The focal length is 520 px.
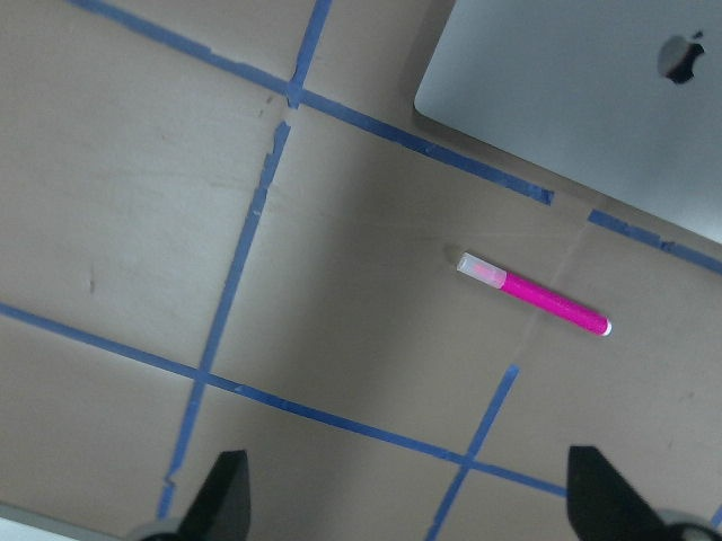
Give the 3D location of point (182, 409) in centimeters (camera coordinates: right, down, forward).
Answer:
(-15.8, 11.9, 45.4)

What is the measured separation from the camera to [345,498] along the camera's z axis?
0.481 meters

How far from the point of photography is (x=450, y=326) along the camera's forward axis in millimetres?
430

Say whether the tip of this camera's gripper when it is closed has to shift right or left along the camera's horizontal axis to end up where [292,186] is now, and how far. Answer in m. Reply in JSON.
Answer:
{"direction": "left", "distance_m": 0.066}

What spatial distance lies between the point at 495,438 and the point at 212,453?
25.2 cm

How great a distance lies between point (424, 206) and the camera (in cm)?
40.0

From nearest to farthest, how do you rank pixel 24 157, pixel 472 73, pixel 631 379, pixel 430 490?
pixel 472 73 < pixel 24 157 < pixel 631 379 < pixel 430 490

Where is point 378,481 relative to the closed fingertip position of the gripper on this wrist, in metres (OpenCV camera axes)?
(0.001, 0.133, 0.315)

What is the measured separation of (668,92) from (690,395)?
0.833ft

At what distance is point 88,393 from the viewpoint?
45.0 cm

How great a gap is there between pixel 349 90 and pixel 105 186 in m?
0.198

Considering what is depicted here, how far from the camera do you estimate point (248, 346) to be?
436 millimetres

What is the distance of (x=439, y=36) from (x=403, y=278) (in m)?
0.179

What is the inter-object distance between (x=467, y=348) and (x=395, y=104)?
0.204 m

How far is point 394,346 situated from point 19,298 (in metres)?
0.308

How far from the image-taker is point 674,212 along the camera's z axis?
15.44 inches

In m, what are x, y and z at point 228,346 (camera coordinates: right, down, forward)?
(-0.113, 0.062, 0.436)

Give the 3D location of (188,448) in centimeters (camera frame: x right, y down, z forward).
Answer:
(-15.6, 15.6, 46.5)

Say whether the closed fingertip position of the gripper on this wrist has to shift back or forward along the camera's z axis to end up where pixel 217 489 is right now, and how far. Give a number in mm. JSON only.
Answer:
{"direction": "back", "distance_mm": 37}

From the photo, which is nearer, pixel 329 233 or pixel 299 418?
pixel 329 233

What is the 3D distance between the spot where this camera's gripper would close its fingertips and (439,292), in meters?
0.268

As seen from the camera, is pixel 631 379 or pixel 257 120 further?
pixel 631 379

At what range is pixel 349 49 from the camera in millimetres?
366

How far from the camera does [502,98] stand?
1.211 feet

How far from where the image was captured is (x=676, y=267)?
0.413m

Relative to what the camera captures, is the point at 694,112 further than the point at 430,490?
No

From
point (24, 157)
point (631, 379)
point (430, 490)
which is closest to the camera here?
point (24, 157)
